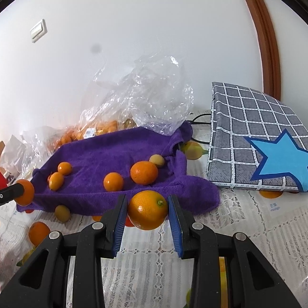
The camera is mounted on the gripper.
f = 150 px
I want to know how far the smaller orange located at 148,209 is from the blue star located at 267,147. Approximately 23.1 centimetres.
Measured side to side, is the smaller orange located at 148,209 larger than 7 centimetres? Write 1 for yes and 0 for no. 0
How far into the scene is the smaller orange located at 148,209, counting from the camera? Approximately 10.5 centimetres.
